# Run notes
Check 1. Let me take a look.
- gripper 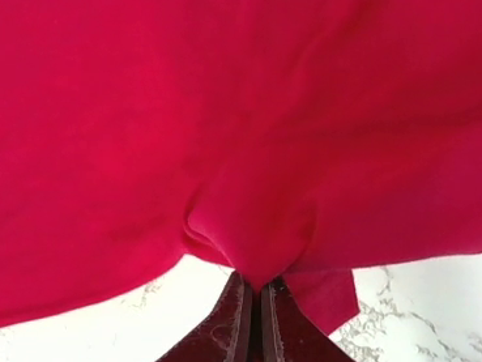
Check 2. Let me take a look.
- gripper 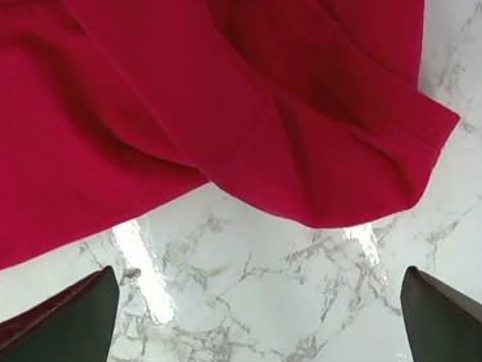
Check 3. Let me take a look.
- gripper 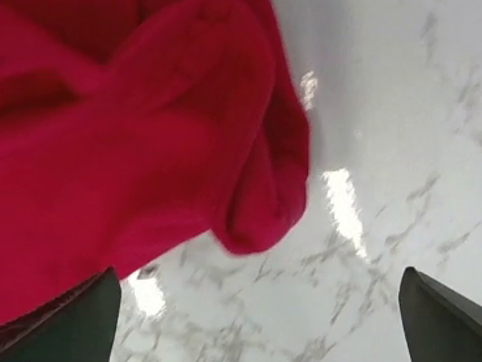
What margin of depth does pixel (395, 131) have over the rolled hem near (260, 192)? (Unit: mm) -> 31 mm.
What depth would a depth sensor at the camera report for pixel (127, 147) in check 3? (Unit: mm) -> 223 mm.
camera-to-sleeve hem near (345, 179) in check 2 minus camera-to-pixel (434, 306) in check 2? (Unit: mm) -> 84 mm.
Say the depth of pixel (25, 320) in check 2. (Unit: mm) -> 105 mm.
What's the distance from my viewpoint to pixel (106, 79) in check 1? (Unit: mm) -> 279 mm.
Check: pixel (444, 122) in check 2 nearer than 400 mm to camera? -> Yes.
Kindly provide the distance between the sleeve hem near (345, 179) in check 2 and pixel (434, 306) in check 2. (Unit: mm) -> 89 mm.
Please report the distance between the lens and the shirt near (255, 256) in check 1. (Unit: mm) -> 147 mm.
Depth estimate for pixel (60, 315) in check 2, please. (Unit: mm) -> 110 mm.
